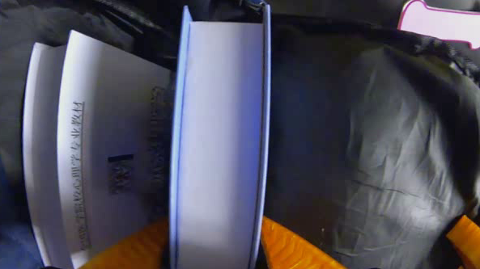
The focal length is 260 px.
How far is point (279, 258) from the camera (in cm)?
8.4
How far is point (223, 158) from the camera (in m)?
0.088
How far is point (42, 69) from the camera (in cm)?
10.4
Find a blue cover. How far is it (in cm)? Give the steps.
Location: (218, 140)
Edges: (170, 171), (264, 175)
Apparent size = sqrt((264 - 170)**2 + (175 - 171)**2) = 94 px
Physical size ~ 3.3 cm
Distance = focal length * physical size / apparent size = 260 * 3.3 / 94 = 9.1 cm
